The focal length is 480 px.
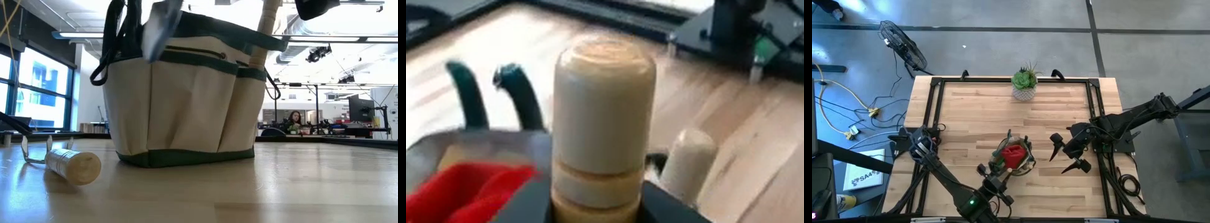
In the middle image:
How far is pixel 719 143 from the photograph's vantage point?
0.48 meters

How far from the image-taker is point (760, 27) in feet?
1.95

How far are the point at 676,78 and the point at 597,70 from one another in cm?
51.4

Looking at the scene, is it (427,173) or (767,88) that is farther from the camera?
(767,88)

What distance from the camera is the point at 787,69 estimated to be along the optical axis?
0.57m

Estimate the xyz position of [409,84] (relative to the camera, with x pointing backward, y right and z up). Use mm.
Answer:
(-594, -251, 36)

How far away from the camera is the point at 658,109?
53.4cm

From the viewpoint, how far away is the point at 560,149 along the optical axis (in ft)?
0.29

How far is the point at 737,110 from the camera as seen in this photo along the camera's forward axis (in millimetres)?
527

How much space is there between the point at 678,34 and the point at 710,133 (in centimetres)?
17.4

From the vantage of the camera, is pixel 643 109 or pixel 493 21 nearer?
pixel 643 109

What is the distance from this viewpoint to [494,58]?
0.65 metres

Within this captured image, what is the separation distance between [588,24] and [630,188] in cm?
64.9

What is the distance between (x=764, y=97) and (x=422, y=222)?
1.387 ft

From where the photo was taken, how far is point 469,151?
9.80 inches

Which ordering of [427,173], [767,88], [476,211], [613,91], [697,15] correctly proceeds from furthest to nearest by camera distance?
[697,15]
[767,88]
[427,173]
[476,211]
[613,91]

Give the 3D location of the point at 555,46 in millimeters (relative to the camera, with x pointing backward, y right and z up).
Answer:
(-670, -70, 90)

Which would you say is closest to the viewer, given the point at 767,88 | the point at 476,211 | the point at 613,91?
the point at 613,91

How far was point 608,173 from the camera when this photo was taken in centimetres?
8.7

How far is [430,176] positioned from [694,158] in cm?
13.3

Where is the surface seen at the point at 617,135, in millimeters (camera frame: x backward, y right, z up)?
(-84, 2, -4)

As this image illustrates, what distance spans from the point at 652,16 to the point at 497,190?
0.54 meters

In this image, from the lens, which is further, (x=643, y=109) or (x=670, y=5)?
(x=670, y=5)
